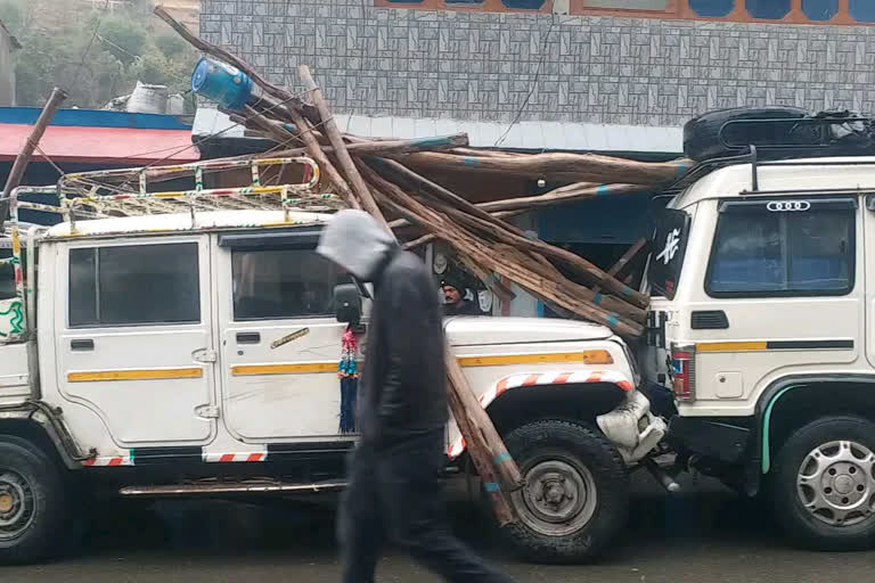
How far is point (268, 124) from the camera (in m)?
6.055
